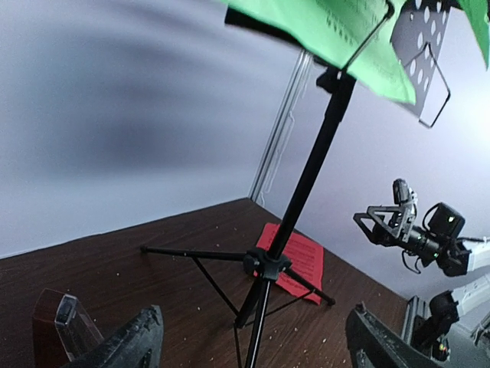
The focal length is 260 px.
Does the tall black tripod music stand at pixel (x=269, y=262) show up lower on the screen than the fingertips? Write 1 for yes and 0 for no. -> 0
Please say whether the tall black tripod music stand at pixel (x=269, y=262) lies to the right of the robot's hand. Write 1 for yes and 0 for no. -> 1
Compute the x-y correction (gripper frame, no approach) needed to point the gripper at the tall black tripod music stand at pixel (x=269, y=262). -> right by 0.020m, down by 0.149m
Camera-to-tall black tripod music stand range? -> 0.348m
